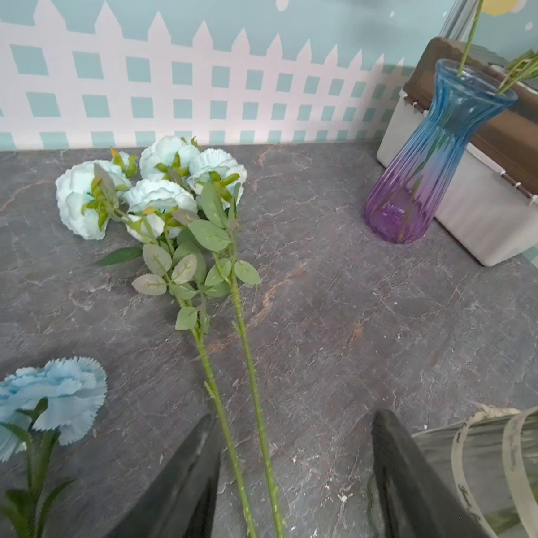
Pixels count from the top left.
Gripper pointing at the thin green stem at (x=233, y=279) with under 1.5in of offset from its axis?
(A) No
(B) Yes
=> A
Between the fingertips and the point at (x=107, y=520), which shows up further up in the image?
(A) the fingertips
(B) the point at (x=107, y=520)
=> A
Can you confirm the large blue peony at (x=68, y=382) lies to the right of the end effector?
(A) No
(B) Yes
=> A
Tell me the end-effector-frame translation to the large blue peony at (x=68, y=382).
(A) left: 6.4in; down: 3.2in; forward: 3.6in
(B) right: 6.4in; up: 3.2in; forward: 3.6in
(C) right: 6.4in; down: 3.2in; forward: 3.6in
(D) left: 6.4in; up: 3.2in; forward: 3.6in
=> A
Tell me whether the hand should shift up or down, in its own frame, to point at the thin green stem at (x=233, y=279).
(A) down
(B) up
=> A
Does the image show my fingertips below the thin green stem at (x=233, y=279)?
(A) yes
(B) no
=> A
